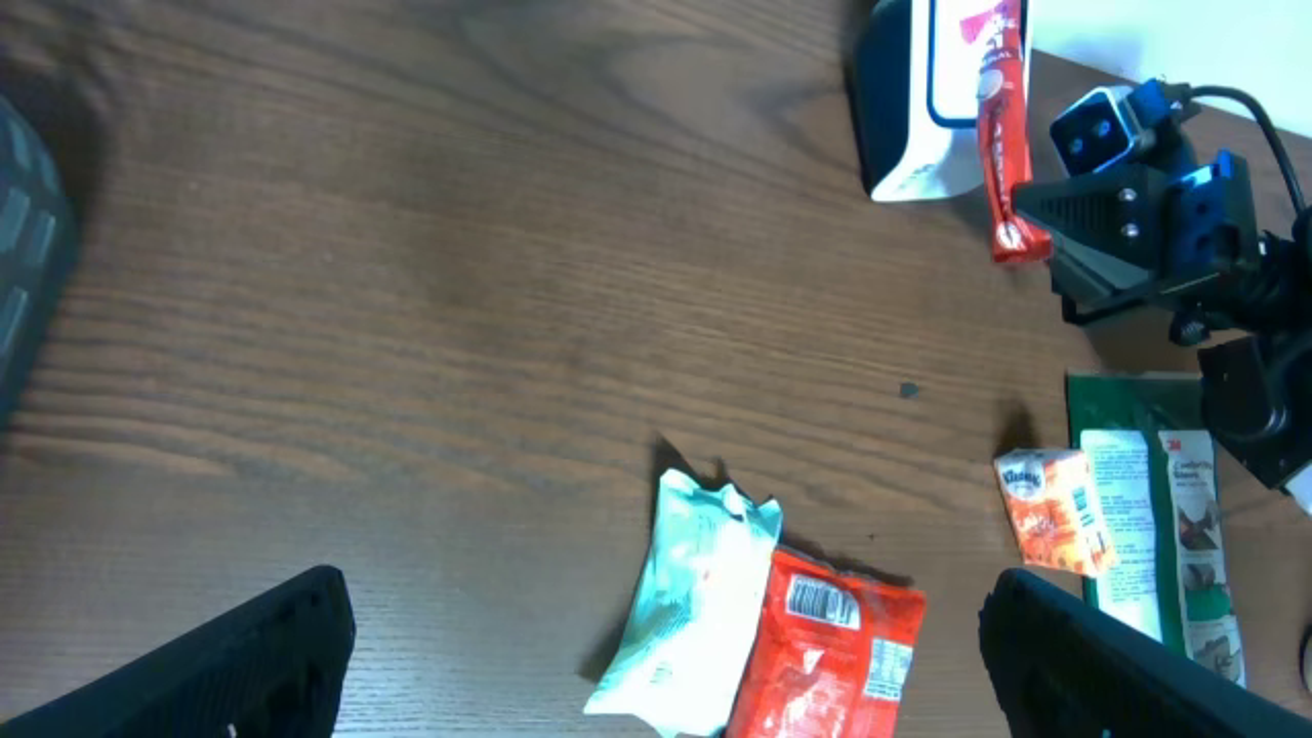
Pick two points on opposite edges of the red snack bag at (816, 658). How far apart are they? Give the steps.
Actual span ≈ 9.0 cm
Edge pixels: (754, 642), (903, 681)
Span in the image = √((903 − 754)² + (681 − 642)²) = 154 px
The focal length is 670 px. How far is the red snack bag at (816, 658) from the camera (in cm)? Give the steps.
Depth = focal length × actual span / span in the image = 670 × 9.0 / 154 = 39.2 cm
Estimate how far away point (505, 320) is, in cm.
35.8
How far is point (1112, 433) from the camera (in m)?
0.469
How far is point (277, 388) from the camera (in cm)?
32.0
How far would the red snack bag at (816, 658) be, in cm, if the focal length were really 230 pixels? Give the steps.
Depth = focal length × actual span / span in the image = 230 × 9.0 / 154 = 13.4 cm
